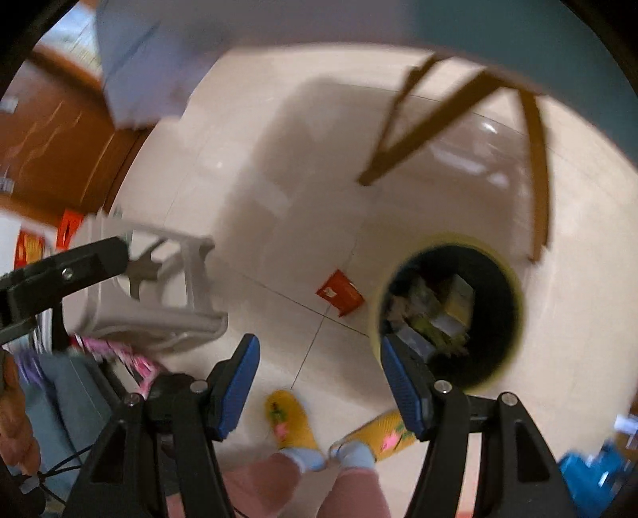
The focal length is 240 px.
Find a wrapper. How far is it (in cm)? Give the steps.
Position in the image: (340, 293)
Edges: (326, 280), (356, 309)
Apparent size = √((356 − 326)² + (309 − 280)²) = 42 px
True size ≈ 10.0 cm
Distance from the camera = focal length × true size / apparent size = 240 × 10.0 / 42 = 57.1 cm
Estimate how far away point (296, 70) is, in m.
0.801
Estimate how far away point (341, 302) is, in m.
0.582
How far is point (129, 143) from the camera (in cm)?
109.2
